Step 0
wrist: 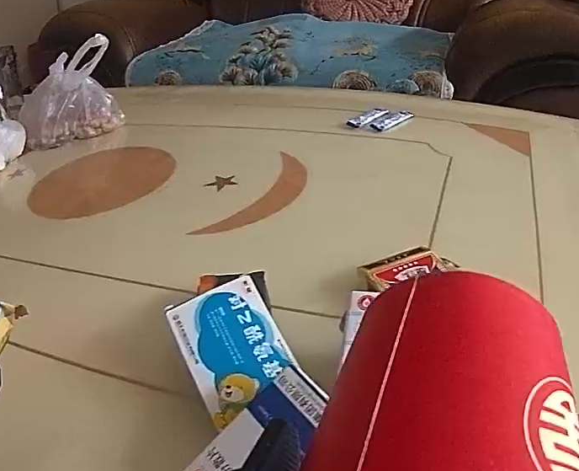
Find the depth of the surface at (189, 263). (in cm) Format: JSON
{"result_cm": 46.2}
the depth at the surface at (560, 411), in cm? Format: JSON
{"result_cm": 8.3}
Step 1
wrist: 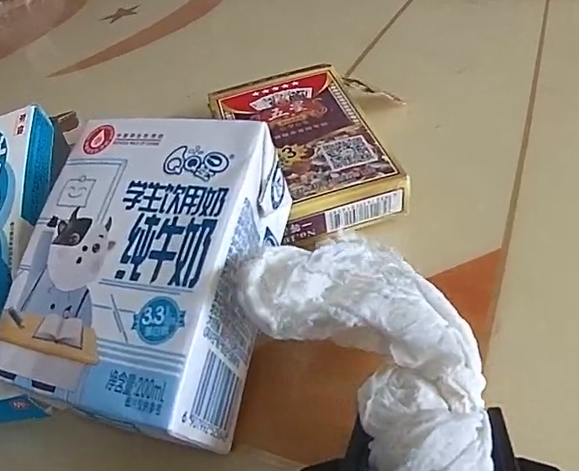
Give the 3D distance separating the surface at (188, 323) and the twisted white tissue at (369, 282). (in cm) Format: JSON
{"result_cm": 4.2}
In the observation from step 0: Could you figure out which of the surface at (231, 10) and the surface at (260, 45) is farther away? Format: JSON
{"result": "surface at (231, 10)"}
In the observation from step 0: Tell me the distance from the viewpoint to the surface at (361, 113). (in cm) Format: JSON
{"result_cm": 76.4}
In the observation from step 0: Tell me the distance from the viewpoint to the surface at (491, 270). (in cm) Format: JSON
{"result_cm": 41.5}
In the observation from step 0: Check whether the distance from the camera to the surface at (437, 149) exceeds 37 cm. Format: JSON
{"result": true}
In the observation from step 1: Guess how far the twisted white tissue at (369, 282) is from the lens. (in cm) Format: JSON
{"result_cm": 11.3}
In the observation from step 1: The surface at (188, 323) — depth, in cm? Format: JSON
{"result_cm": 11.5}
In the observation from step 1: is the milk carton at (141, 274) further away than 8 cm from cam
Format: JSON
{"result": true}
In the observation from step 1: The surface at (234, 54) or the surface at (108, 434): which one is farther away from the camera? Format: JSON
{"result": "surface at (234, 54)"}
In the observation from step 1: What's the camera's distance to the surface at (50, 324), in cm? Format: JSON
{"result_cm": 12.3}
